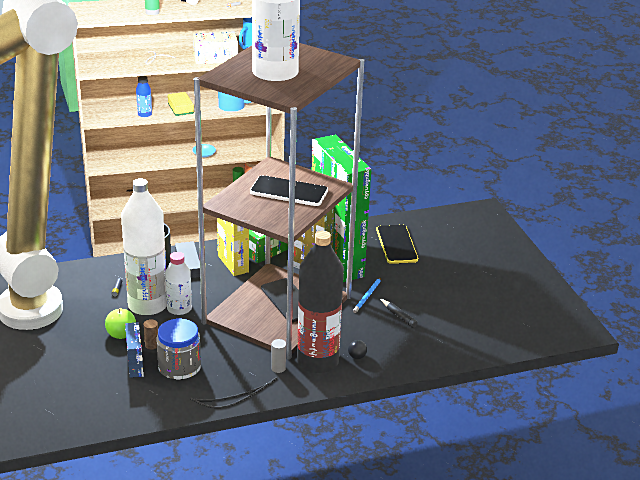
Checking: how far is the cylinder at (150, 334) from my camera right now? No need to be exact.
Roughly 2.4 m
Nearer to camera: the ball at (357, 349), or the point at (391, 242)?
The ball at (357, 349)
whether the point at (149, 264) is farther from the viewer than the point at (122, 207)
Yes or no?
No
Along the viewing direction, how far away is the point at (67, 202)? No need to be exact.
Roughly 4.1 m
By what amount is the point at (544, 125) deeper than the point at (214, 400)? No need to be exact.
Roughly 2.4 m
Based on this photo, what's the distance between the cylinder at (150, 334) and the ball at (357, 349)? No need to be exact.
Roughly 0.4 m
